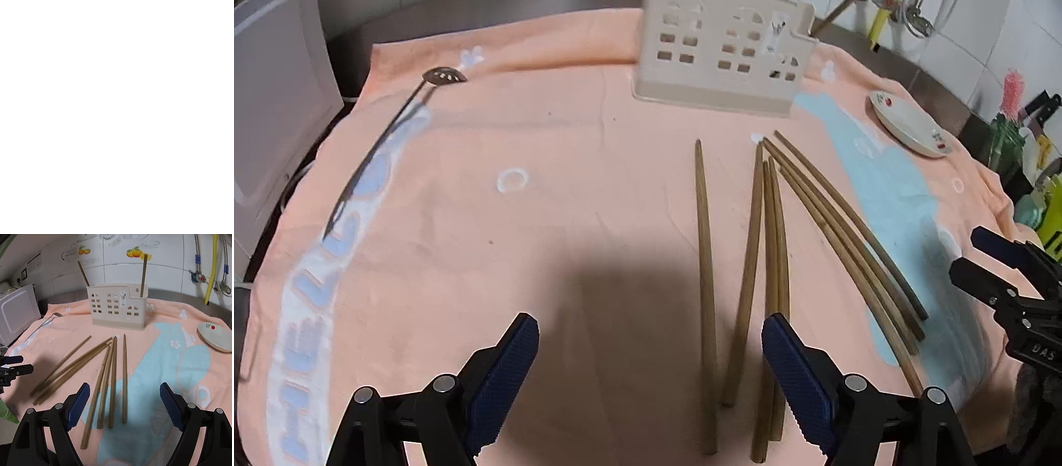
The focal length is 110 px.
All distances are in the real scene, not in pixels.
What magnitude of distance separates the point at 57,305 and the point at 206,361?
0.695 meters

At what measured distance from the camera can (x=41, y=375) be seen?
0.223 metres

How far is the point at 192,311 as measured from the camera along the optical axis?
13.75 inches

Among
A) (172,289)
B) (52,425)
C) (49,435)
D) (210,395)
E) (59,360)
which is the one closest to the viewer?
(52,425)

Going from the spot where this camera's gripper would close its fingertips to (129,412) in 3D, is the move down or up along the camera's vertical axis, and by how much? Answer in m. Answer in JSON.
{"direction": "down", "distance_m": 0.057}

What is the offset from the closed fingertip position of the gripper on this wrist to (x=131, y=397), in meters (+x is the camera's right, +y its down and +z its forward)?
(0.016, 0.039, 0.047)

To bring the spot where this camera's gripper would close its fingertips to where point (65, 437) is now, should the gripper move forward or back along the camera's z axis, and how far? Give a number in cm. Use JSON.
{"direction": "back", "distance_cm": 8.5}

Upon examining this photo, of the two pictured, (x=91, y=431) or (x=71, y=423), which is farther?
(x=91, y=431)

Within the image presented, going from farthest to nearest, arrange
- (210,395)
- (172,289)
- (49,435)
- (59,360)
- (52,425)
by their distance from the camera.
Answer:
1. (172,289)
2. (59,360)
3. (210,395)
4. (49,435)
5. (52,425)

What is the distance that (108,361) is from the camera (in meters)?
0.239

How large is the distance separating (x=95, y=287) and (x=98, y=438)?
36.6cm

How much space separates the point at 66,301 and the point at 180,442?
0.634 meters

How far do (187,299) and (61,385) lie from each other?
0.508 meters

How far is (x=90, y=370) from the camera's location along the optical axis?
229 mm

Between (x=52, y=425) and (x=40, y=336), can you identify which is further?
(x=40, y=336)

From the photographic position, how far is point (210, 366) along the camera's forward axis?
0.199 m

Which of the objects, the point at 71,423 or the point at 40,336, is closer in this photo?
the point at 71,423

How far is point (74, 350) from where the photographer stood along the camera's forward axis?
0.937 ft

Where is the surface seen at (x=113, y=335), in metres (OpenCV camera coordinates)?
(-0.008, -0.041, 0.324)

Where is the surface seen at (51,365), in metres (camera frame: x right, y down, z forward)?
(-0.168, 0.037, 0.247)

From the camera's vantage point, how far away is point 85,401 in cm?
9.5

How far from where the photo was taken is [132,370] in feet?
0.728

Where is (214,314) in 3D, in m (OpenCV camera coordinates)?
(0.431, -0.167, 0.319)

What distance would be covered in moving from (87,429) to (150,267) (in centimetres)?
52.6

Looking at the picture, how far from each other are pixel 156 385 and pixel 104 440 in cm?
13.2

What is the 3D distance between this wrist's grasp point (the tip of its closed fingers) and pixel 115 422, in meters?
0.071

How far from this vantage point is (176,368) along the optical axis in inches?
8.34
